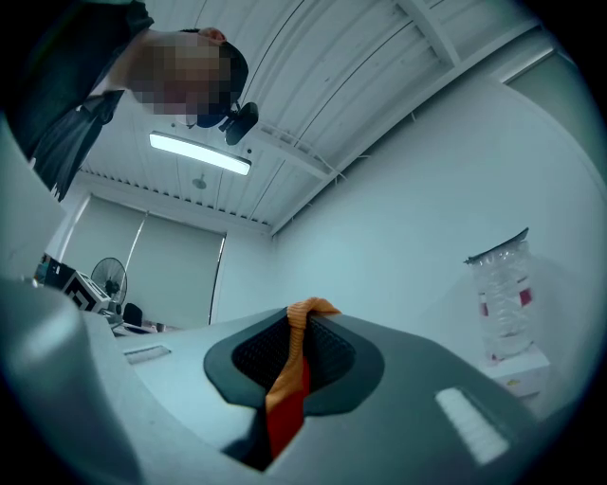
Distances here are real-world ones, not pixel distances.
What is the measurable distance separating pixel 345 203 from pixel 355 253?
0.59m

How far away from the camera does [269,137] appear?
129.9cm

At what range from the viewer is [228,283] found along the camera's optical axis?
2.33 meters

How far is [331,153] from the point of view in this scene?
1.55m

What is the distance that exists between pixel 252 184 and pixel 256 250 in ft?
4.37

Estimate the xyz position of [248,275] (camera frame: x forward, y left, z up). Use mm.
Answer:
(2553, 1022, -659)

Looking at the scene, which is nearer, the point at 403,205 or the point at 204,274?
the point at 403,205

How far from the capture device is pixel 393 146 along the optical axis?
1.10m

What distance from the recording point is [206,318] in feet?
6.67

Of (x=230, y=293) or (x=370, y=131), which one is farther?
(x=230, y=293)

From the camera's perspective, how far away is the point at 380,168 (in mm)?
1206

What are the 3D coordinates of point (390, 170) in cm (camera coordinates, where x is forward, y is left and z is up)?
(111.3, -79.9, 64.0)

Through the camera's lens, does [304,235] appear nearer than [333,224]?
No

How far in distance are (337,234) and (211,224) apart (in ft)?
7.58

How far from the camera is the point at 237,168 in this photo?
1329mm

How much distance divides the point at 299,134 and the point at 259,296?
261.5 cm

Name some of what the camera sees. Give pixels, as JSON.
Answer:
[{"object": "orange cloth", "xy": [290, 374]}]

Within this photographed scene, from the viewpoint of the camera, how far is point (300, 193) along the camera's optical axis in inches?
84.02
